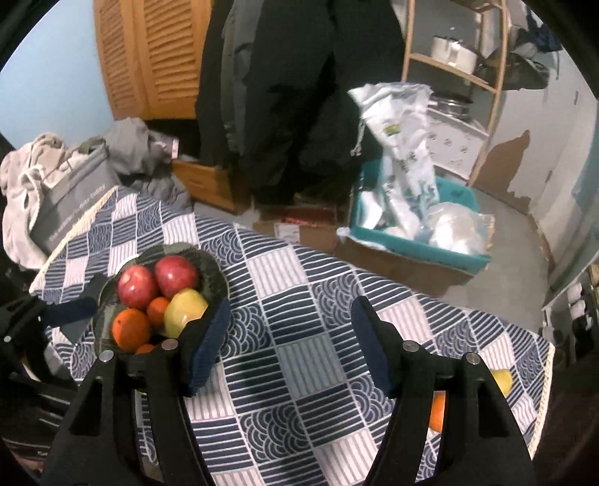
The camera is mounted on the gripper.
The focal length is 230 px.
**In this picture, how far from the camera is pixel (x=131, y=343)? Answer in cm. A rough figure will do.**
24

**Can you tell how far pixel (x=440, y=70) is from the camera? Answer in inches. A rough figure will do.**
21

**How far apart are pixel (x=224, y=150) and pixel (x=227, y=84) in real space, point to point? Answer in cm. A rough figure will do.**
19

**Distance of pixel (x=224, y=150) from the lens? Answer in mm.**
591

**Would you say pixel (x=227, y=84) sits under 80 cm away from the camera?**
Yes.

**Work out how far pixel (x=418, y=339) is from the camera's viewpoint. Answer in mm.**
278

